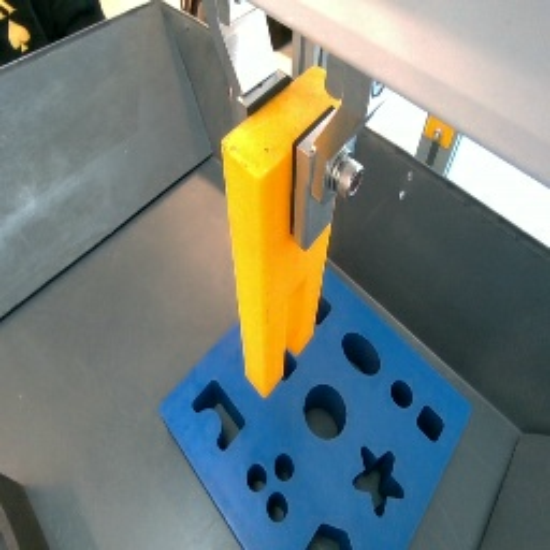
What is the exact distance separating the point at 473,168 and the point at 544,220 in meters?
0.082

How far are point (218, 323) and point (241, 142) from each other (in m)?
0.335

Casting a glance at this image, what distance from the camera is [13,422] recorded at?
0.378m

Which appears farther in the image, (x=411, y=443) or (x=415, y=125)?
(x=415, y=125)

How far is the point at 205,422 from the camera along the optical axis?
1.087ft

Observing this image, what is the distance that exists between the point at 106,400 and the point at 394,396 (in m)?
0.331

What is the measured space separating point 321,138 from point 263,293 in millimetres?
63

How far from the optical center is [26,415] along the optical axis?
1.253 feet

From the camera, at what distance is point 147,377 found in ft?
1.330

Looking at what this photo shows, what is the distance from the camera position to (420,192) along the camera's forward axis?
14.86 inches

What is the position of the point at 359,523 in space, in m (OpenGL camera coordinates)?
(0.080, -0.164, -0.292)

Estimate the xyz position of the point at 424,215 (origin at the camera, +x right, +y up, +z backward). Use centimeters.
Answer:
(17.8, 5.1, -38.2)

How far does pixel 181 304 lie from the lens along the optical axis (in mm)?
455

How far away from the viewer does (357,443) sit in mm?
323

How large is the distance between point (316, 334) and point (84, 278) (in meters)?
0.332

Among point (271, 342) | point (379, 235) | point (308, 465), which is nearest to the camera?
point (271, 342)

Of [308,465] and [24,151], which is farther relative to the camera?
[24,151]

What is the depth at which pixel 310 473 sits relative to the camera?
1.018ft

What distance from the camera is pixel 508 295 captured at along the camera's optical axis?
343 mm

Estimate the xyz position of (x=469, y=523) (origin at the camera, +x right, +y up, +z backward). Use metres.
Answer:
(0.203, -0.189, -0.336)

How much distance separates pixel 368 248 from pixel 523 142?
394 mm

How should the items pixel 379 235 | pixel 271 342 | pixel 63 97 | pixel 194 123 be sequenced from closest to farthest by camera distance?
pixel 271 342 → pixel 379 235 → pixel 63 97 → pixel 194 123

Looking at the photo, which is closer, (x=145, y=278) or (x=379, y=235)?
(x=379, y=235)
